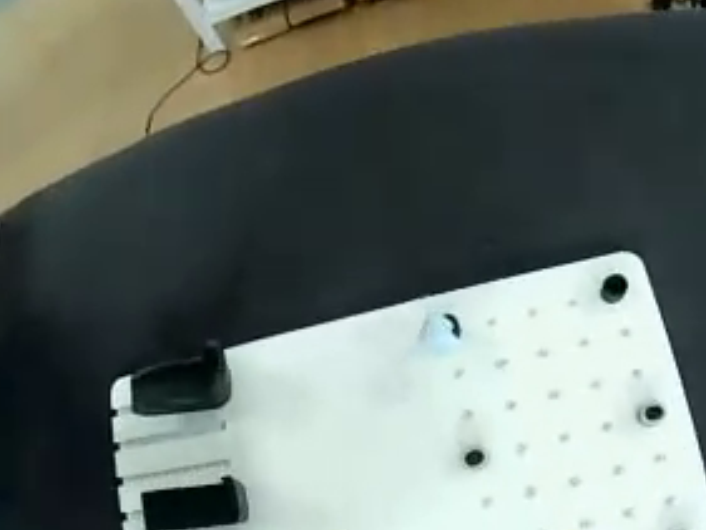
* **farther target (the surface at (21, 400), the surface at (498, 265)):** the surface at (21, 400)
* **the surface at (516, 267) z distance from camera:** 25 centimeters
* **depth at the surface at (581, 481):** 19 centimeters
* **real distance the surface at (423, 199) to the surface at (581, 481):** 16 centimeters
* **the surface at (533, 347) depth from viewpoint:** 22 centimeters
